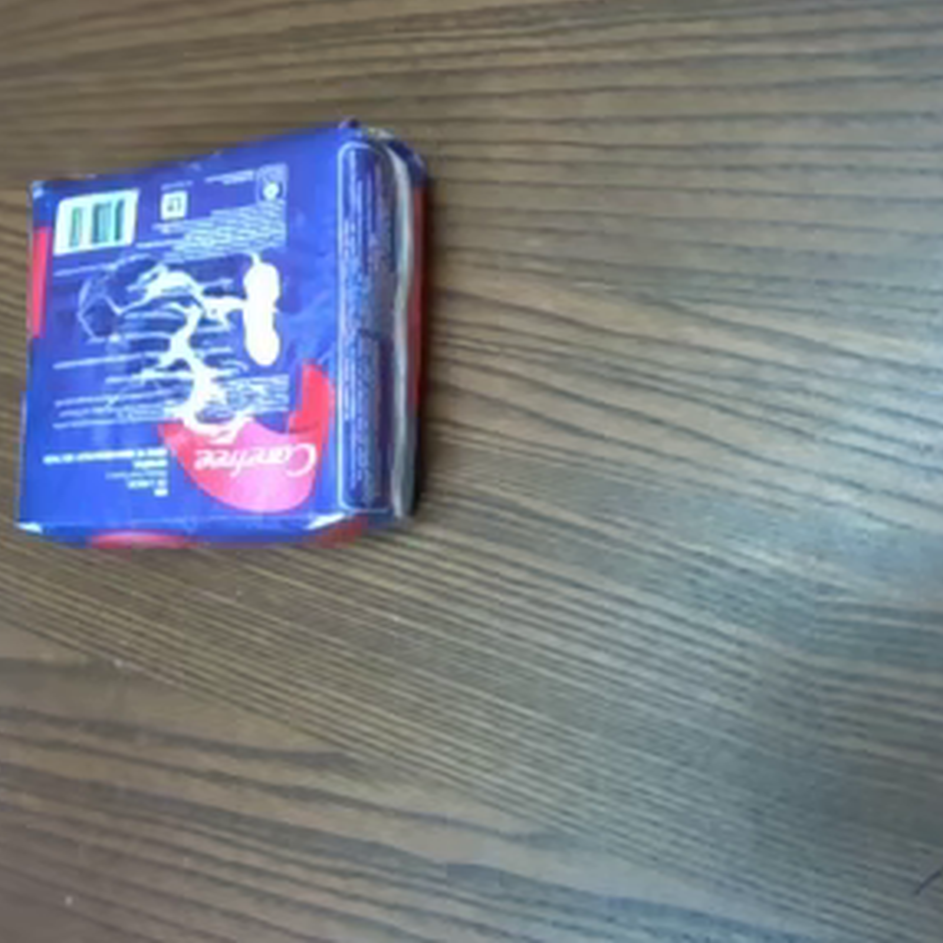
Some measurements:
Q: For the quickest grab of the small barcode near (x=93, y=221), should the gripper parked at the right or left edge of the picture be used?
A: left
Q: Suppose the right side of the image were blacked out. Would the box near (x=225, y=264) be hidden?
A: no
